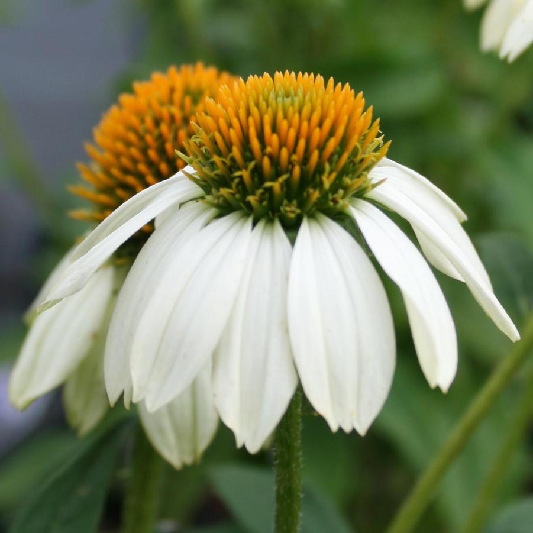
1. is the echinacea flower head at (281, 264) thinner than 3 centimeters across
No.
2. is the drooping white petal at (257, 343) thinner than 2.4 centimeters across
Yes.
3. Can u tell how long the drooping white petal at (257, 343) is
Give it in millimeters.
Roughly 35 millimeters.
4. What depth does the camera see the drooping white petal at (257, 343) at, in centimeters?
Estimated at 17.3 centimeters.
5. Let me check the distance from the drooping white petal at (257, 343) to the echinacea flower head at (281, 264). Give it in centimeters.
The distance is about 1.6 centimeters.
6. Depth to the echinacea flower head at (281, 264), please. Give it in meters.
0.182 meters or so.
